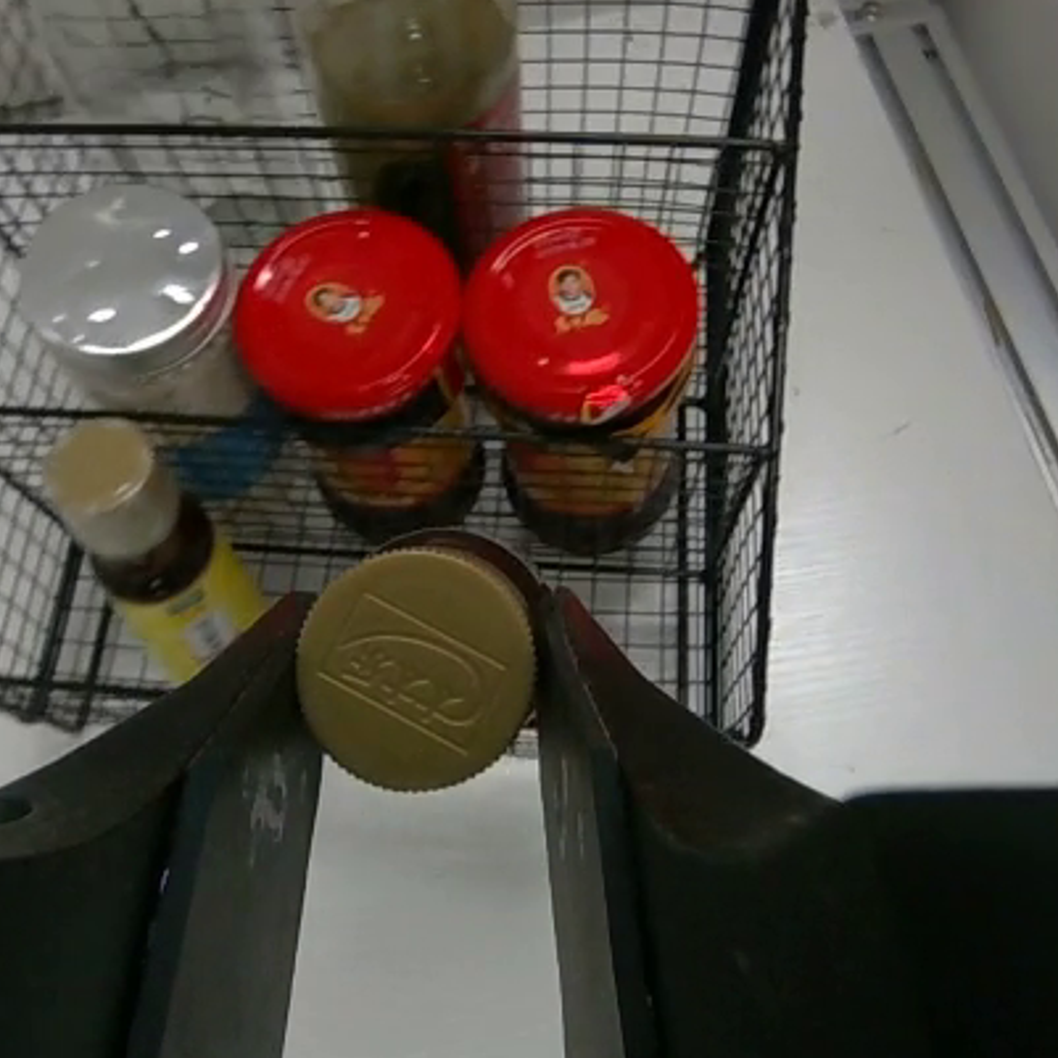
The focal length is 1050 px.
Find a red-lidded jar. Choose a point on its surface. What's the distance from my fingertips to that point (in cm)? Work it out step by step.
Where the fingertips would meet: pixel (432, 612), depth ≈ 14.9 cm
Red-lidded jar: pixel (349, 304), depth ≈ 29.2 cm
Ahead = object depth - fingertip depth = 29.2 - 14.9 = 14.3 cm
Right of the fingertips ≈ -2.8 cm
Down from the fingertips ≈ -6.8 cm
Straight-line distance = √(ahead² + right² + down²) = √(14.3² + (-2.8)² + (-6.8)²) = 16.1 cm
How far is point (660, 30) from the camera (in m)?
0.553
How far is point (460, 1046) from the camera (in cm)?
36.8
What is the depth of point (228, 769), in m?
0.090
